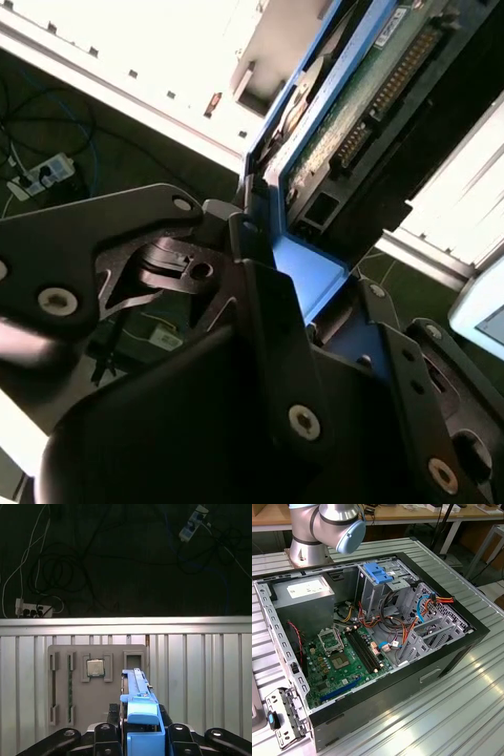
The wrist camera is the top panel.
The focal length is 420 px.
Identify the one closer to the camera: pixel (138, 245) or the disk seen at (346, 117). Pixel (138, 245), I think.
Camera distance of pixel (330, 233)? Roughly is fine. Around 13cm.
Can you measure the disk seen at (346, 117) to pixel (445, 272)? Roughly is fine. Just about 44cm.
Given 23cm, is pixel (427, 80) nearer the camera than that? yes
